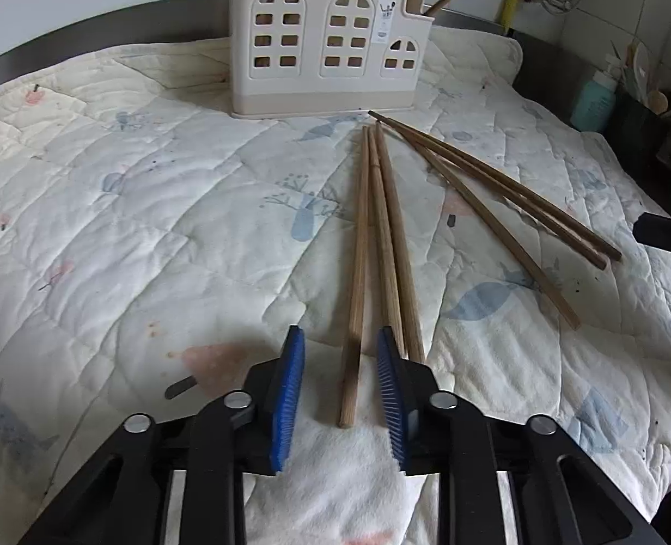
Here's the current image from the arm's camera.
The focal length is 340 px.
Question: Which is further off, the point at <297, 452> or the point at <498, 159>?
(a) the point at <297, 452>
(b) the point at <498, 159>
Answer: (b)

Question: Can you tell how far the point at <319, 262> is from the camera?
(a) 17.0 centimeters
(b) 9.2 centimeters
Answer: (a)

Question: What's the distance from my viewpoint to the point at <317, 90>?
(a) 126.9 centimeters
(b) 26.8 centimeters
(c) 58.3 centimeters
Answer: (b)

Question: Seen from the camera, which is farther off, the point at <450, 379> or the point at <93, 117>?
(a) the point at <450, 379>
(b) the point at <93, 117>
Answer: (b)

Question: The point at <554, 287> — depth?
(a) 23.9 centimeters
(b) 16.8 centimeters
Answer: (b)

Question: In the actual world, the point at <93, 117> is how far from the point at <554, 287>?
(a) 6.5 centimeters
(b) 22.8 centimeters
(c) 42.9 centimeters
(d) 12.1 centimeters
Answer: (c)

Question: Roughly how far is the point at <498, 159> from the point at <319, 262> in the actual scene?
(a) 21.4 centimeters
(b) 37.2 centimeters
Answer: (a)

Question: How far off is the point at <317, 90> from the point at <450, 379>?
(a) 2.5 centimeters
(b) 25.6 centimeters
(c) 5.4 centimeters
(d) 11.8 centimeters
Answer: (b)

